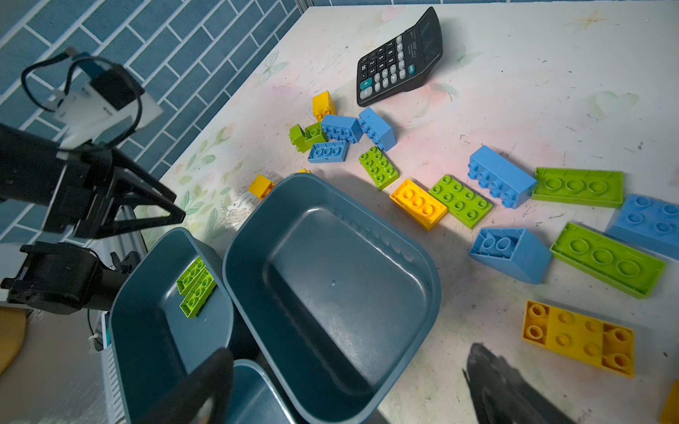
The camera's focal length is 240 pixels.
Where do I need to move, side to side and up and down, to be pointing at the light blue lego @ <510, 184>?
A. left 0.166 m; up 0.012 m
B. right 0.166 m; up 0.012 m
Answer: B
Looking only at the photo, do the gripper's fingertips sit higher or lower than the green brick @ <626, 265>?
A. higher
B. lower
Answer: B
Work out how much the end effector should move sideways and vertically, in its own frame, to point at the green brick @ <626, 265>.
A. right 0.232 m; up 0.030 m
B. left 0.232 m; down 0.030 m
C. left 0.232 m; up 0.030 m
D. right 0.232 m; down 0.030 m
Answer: D
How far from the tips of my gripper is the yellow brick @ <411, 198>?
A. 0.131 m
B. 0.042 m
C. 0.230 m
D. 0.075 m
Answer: C
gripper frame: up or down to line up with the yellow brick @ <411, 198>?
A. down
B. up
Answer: A
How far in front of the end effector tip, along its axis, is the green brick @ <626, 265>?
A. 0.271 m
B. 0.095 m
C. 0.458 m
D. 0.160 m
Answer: B
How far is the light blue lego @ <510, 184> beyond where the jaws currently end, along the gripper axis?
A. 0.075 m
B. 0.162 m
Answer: B
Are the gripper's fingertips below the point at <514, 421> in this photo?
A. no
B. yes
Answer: A
